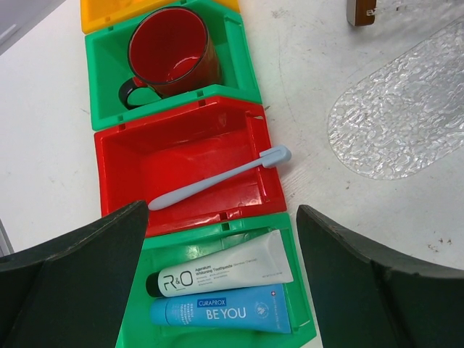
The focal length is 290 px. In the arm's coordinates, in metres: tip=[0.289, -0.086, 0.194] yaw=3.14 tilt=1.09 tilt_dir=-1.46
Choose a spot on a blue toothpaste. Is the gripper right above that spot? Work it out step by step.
Blue toothpaste: at (258, 307)
Spot straight below the gripper: (254, 220)
Offset right in the image ≈ 0.000 m
Offset up in the image ≈ -0.081 m
Image right, in the arm's axes = (cos(yaw), sin(yaw)) = (cos(3.14), sin(3.14)) = (-1.000, 0.002)
Image up, in the arm's axes = (-sin(yaw), cos(yaw)) = (-0.002, -1.000)
Move = offset right * image right + offset up * image up = 0.000 * (-1.000, 0.002) + (-0.081) * (-0.002, -1.000) = (0.000, 0.081) m
Goal = tip + move = (0.289, -0.086) + (0.000, 0.081) = (0.289, -0.005) m
Length of the move = sqrt(0.000^2 + 0.081^2) = 0.081 m
Lined up (within 0.02 m)? 0.081 >= 0.02, so no
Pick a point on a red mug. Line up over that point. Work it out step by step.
Red mug: at (172, 59)
Spot straight below the gripper: (254, 220)
Offset right in the image ≈ -0.106 m
Offset up in the image ≈ 0.200 m
Image right, in the arm's axes = (cos(yaw), sin(yaw)) = (cos(3.14), sin(3.14)) = (-1.000, 0.002)
Image up, in the arm's axes = (-sin(yaw), cos(yaw)) = (-0.002, -1.000)
Move = offset right * image right + offset up * image up = -0.106 * (-1.000, 0.002) + 0.200 * (-0.002, -1.000) = (0.106, -0.200) m
Goal = tip + move = (0.289, -0.086) + (0.106, -0.200) = (0.395, -0.286) m
Length of the move = sqrt(0.106^2 + (-0.200)^2) = 0.226 m
Lined up already (within 0.02 m)? 0.226 >= 0.02, so no
